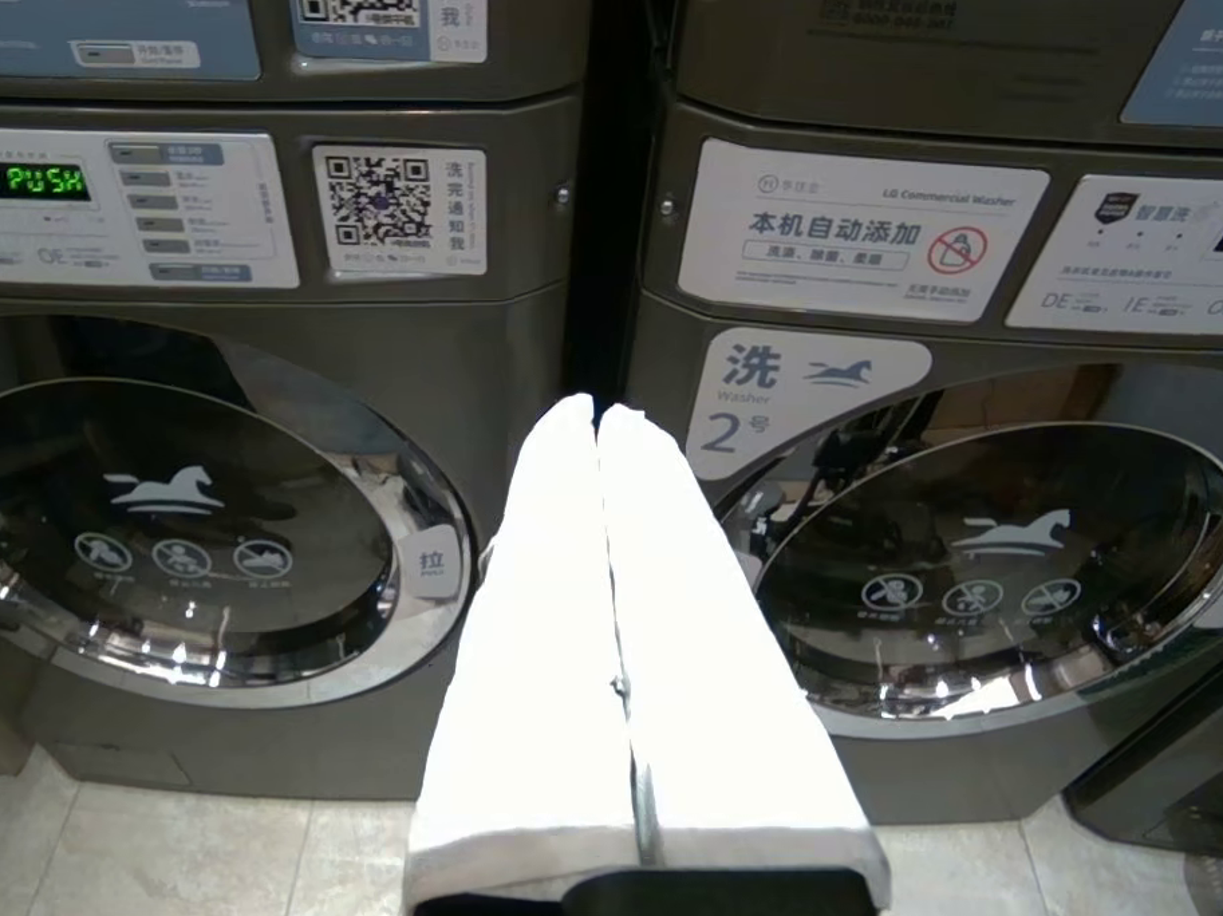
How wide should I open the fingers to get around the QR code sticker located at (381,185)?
About 6 centimetres across.
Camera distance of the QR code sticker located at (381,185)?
52 centimetres from the camera.
